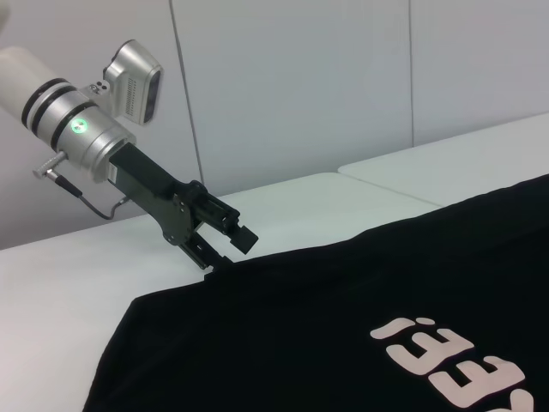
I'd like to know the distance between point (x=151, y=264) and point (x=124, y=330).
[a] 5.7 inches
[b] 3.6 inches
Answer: [a] 5.7 inches
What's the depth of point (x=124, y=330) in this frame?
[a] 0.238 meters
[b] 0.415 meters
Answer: [b] 0.415 meters
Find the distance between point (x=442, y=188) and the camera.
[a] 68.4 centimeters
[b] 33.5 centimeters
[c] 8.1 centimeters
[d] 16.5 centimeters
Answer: [a] 68.4 centimeters
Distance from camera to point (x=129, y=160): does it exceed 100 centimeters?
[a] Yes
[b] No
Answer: [b] No
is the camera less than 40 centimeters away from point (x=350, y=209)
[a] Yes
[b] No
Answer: [b] No
